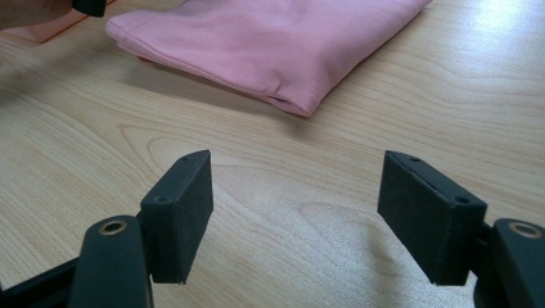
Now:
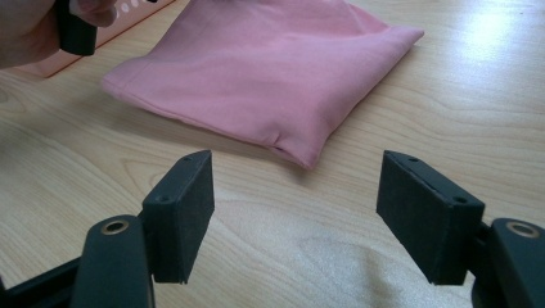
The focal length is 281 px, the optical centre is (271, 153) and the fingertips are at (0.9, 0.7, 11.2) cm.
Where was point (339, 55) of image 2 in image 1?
[345, 10]
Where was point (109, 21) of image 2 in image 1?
out of view
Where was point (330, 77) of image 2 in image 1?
[334, 28]
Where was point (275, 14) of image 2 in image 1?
out of view
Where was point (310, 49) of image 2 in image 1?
[316, 3]
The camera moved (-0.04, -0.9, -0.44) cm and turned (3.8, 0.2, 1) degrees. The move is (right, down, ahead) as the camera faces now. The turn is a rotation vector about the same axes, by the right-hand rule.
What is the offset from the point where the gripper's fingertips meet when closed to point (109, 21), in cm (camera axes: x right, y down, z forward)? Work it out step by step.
Match in image 1: out of view, so can't triangulate
Depth ≈ 20.8 cm
Right of the camera ≈ -12.2 cm
Down from the camera ≈ -10.0 cm
From the fingertips = (right, down, depth) − fingertips = (-12.2, -10.0, 20.8) − (0.9, 0.7, 11.2) = (-13.1, -10.7, 9.6) cm
Between the fingers? no
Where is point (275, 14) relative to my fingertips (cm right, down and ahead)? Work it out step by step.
Match in image 1: out of view, so can't triangulate
Depth ≈ 23.8 cm
Right of the camera = (x − centre x) × depth ÷ focal length = (275 − 271) × 23.8 ÷ 281 = 0.3 cm
Down from the camera = (y − centre y) × depth ÷ focal length = (14 − 153) × 23.8 ÷ 281 = -11.8 cm
From the fingertips = (right, down, depth) − fingertips = (0.3, -11.8, 23.8) − (0.9, 0.7, 11.2) = (-0.6, -12.5, 12.6) cm
Between the fingers? no
